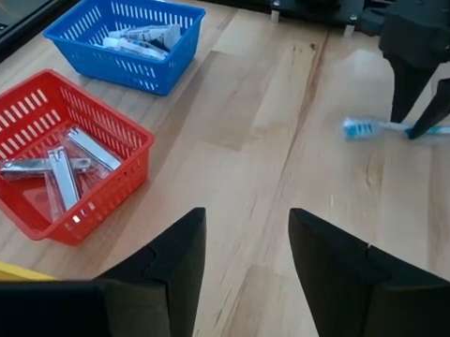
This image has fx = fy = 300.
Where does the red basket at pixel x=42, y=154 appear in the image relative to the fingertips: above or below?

above

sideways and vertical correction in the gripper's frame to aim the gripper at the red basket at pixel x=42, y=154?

left 7.4 inches and down 1.2 inches

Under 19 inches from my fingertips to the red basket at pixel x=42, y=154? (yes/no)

yes

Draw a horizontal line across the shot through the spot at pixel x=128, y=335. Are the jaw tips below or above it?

above

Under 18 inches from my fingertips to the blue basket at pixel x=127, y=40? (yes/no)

yes

